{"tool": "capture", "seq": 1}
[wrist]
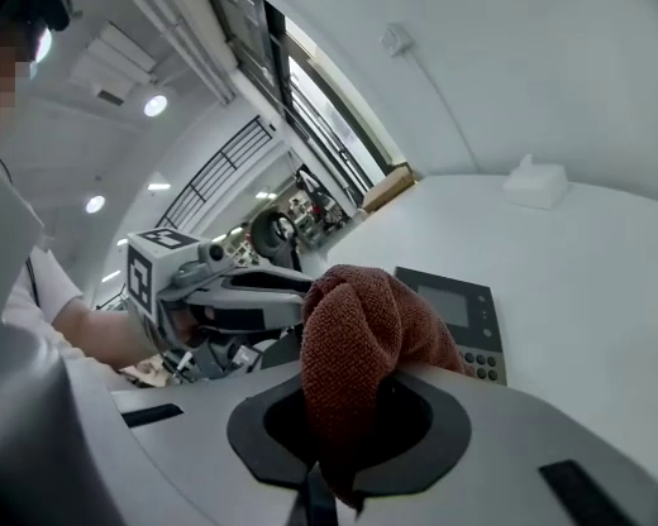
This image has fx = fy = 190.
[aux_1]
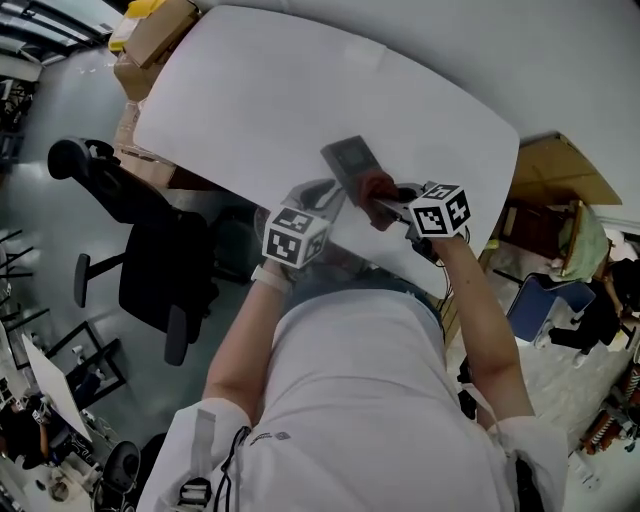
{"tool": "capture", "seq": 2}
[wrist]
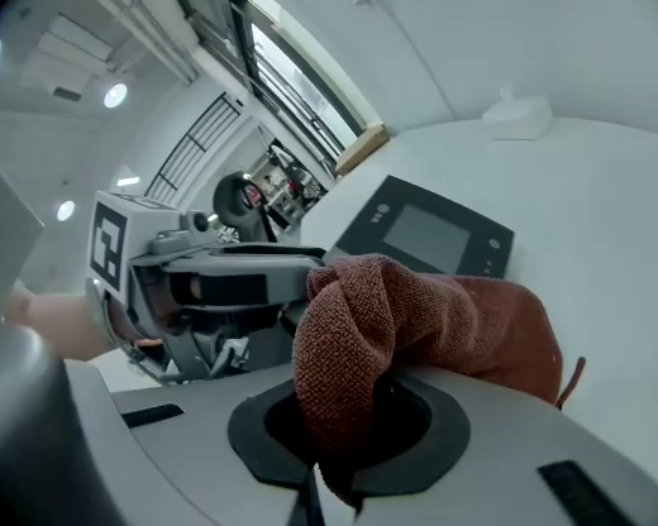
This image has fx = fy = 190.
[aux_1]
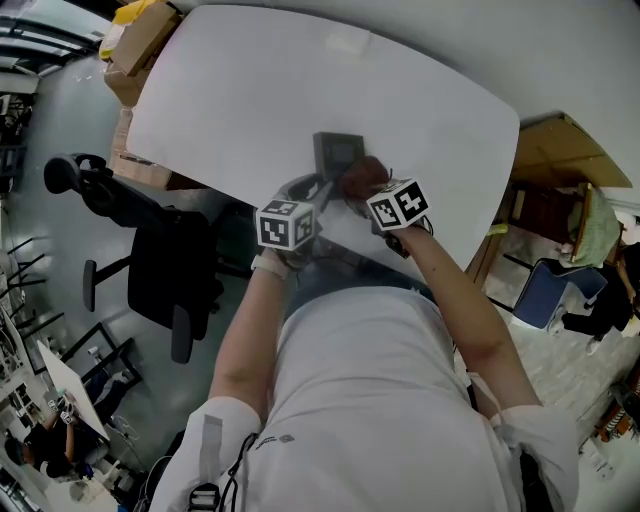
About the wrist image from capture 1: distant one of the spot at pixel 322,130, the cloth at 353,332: spot at pixel 322,130
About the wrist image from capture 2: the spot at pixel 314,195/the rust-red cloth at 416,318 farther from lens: spot at pixel 314,195
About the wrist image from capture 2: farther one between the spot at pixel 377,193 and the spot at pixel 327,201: spot at pixel 327,201
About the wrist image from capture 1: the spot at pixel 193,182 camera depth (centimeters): 414.6
